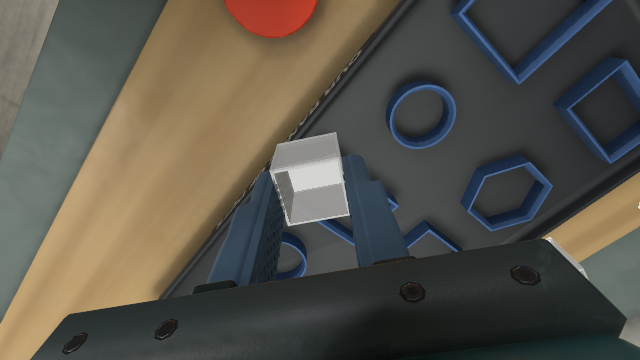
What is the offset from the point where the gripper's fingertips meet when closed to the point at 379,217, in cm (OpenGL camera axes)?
(2.3, -1.3, 5.5)

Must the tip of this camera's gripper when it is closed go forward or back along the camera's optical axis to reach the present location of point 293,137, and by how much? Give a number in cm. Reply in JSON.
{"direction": "forward", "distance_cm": 4.9}

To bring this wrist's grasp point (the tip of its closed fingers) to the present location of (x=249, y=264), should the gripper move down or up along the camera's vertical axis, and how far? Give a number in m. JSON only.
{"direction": "down", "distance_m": 0.026}

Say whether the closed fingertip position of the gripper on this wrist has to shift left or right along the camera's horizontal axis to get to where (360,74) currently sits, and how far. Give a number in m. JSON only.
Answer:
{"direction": "right", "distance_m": 0.030}

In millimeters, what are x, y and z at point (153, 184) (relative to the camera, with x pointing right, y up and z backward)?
(-135, -4, -241)

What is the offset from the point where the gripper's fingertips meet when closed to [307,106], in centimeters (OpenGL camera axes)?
(-0.5, 5.2, -6.0)

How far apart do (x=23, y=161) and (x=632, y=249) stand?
0.561 metres

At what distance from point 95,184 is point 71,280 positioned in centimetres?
12.5

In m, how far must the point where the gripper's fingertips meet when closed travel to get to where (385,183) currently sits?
0.098

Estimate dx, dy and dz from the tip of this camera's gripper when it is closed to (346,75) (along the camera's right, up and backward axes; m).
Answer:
(0.020, 0.064, -0.029)

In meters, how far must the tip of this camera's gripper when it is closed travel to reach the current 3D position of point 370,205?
0.053

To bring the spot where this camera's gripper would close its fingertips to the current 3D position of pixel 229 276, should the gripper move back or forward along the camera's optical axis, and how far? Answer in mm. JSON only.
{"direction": "back", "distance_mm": 64}

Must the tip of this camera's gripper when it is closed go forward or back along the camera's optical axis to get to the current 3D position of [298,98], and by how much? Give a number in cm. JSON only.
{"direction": "forward", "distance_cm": 5.7}

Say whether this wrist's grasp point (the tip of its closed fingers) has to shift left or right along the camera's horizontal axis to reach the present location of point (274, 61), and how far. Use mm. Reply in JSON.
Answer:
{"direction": "left", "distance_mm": 27}

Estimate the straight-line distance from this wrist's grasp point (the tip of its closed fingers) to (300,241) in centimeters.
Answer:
11.9

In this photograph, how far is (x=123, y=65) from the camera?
0.205 metres

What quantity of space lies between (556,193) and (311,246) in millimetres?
206

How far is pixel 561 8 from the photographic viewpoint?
17.7 cm

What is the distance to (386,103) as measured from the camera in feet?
0.664

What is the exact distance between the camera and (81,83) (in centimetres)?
21.0
